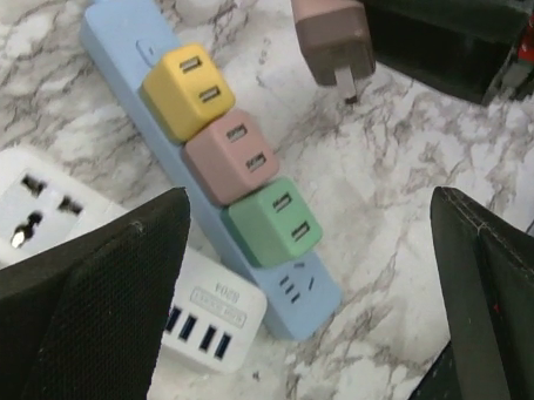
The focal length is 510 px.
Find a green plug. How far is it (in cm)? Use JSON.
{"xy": [272, 223], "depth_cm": 25.8}
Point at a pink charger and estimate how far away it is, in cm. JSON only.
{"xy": [228, 153], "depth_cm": 25.5}
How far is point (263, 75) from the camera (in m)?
0.376
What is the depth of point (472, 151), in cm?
49.5
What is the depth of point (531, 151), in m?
0.555
